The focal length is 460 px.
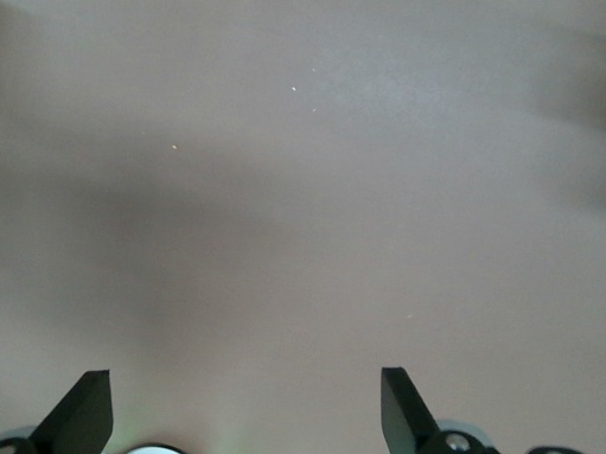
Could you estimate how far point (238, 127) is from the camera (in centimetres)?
57.8

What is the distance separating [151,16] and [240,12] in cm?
11.1

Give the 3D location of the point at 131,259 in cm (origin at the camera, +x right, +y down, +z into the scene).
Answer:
(-23.9, 4.4, 62.5)

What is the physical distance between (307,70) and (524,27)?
25.8 centimetres

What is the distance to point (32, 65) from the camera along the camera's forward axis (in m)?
0.563

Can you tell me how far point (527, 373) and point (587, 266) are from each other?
16.7 cm

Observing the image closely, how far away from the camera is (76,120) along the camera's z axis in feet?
1.901

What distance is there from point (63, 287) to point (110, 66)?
1.036ft

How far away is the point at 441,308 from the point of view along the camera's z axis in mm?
629

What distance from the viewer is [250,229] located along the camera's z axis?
610 millimetres

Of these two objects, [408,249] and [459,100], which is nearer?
[459,100]

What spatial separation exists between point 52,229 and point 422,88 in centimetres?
52.6

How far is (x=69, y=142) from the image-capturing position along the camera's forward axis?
1.925ft

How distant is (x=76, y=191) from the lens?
0.603 m

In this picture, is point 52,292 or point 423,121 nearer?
point 423,121

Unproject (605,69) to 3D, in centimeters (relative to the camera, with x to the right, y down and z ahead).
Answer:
(35.3, -18.5, 54.7)

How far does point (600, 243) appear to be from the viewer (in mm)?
599

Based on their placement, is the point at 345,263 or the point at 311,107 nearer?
the point at 311,107

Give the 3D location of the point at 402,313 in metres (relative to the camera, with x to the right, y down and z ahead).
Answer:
(0.133, 0.116, 0.632)

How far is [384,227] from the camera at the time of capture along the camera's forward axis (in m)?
0.604

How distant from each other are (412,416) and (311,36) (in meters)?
0.513
